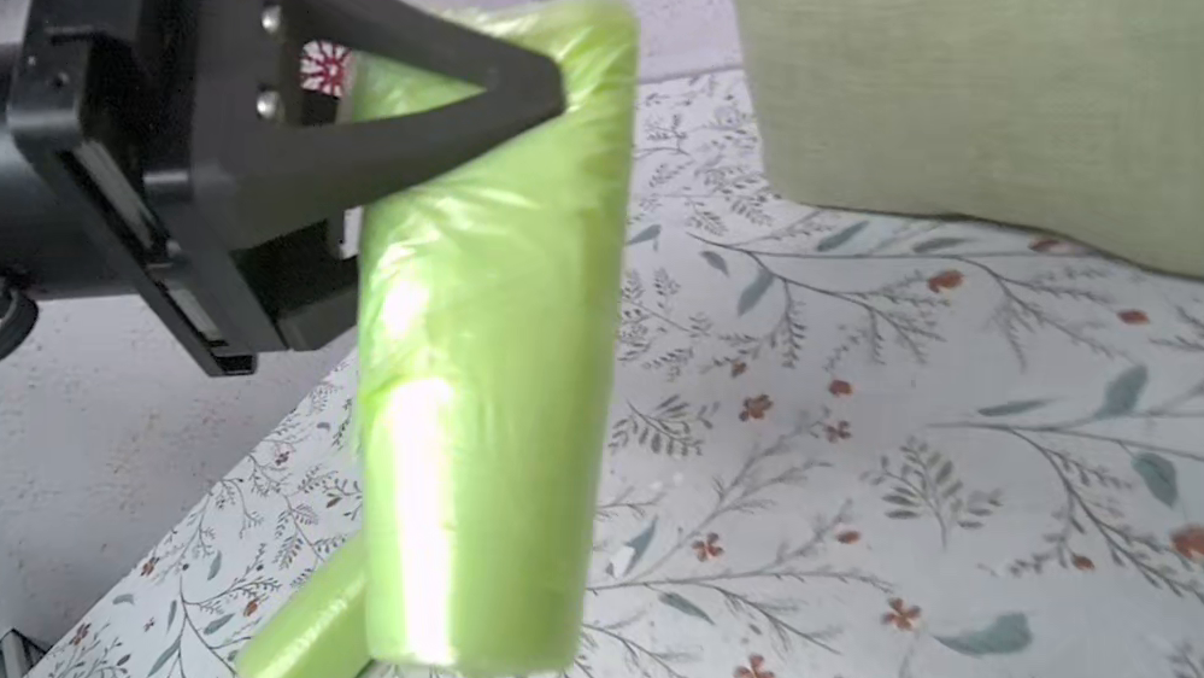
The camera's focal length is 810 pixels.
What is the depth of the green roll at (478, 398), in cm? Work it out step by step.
Real size: about 13.8 cm
Opposite edges: (454, 667), (513, 10)
Apparent size = sqrt((513 - 454)^2 + (667 - 10)^2) = 660 px
Depth = focal length * real size / apparent size = 810 * 13.8 / 660 = 16.9 cm
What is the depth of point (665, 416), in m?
0.430
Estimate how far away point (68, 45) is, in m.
0.152
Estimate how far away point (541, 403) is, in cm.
17.4
